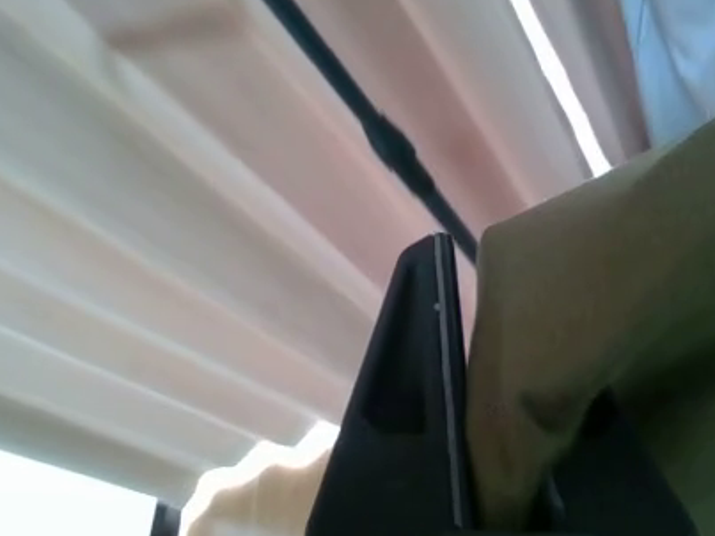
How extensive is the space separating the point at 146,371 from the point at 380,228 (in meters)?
0.588

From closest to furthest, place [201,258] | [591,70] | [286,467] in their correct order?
[591,70]
[201,258]
[286,467]

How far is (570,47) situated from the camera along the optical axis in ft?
1.967

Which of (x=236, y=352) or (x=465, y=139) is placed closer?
(x=465, y=139)

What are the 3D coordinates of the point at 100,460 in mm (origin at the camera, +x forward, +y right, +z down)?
(1562, -659, 499)

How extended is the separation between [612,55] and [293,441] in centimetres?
112.4

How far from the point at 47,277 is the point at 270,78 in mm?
506

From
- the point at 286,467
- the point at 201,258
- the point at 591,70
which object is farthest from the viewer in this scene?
the point at 286,467

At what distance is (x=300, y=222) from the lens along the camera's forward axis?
806 millimetres

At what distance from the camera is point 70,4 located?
22.56 inches

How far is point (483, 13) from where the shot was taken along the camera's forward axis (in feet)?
1.855

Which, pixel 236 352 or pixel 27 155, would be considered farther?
pixel 236 352

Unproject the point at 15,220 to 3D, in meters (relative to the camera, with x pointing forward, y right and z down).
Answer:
(0.806, -0.442, -0.061)

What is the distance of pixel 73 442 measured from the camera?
1463 mm

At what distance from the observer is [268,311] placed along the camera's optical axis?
97.0 cm

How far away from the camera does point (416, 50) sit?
604 millimetres

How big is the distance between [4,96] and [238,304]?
42.2cm

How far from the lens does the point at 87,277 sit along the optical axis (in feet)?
2.965

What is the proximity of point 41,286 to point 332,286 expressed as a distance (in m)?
0.433

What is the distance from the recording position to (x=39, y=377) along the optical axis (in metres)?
1.170

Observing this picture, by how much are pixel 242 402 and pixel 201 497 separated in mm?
583

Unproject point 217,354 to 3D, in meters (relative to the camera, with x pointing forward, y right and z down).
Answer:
(1.079, -0.249, 0.156)

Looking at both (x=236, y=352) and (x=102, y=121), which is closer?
(x=102, y=121)
